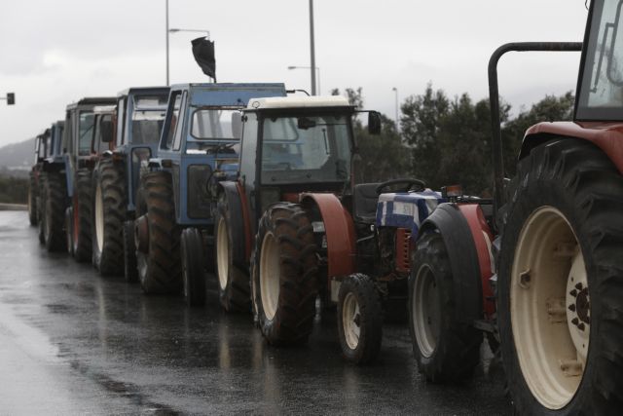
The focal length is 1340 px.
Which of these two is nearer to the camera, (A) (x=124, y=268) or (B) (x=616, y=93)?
(B) (x=616, y=93)

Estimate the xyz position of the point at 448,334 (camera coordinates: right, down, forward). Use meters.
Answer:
(0.93, 0.86, 9.08)

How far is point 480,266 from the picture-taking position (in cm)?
902

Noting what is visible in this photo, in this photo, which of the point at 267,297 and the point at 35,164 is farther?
the point at 35,164

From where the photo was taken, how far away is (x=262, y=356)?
11.2 metres

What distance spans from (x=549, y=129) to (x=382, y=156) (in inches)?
2105

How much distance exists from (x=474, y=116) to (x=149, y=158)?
25.6 meters

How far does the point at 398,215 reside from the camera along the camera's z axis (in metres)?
10.9

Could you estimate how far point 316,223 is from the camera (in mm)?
11977

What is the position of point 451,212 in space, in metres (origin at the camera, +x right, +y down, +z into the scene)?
(0.98, 0.03, 9.36)

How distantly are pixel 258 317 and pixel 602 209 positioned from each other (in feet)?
21.9

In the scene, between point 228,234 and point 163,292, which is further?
point 163,292

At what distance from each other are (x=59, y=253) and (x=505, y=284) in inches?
717

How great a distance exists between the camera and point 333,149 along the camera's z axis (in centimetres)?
1399

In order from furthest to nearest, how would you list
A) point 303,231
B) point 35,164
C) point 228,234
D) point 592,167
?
point 35,164
point 228,234
point 303,231
point 592,167

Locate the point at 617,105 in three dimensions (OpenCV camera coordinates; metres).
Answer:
(1.48, -0.49, 6.45)

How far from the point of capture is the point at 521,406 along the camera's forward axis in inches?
266

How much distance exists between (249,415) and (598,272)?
3272 mm

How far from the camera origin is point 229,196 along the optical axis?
542 inches

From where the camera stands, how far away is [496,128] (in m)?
8.23

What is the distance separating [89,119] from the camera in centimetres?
2406

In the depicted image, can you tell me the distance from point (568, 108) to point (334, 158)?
25.2 meters

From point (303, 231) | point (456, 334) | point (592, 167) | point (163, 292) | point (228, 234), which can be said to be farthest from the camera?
point (163, 292)
